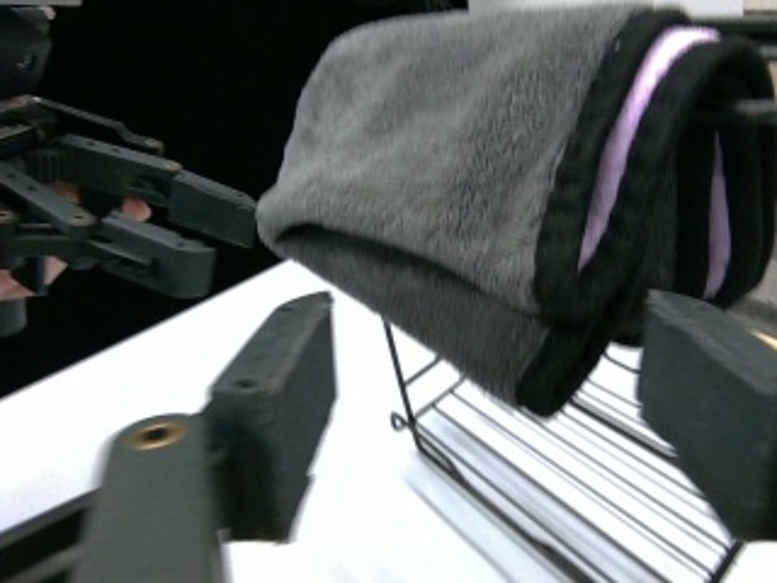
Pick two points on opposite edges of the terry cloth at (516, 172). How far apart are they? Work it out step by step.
True size ≈ 16.8 cm
Edge pixels: (308, 80), (758, 280)
Size in the image = √((758 - 308)² + (280 - 80)²) = 492 px
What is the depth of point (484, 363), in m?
0.148
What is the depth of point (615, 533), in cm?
31.3
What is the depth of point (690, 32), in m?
0.124
